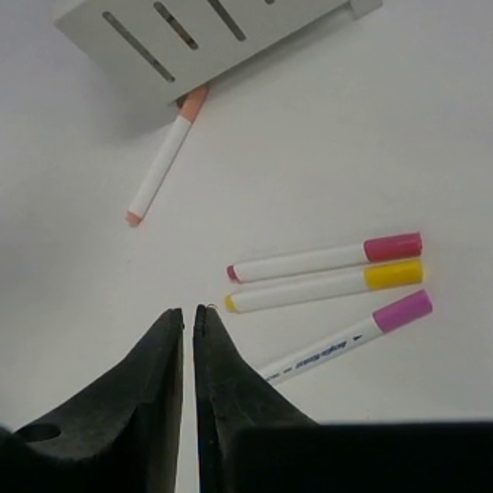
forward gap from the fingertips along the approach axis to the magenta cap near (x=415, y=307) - 90 millimetres.
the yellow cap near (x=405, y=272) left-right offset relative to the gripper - 111 millimetres right.
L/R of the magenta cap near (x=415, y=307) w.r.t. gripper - Right.
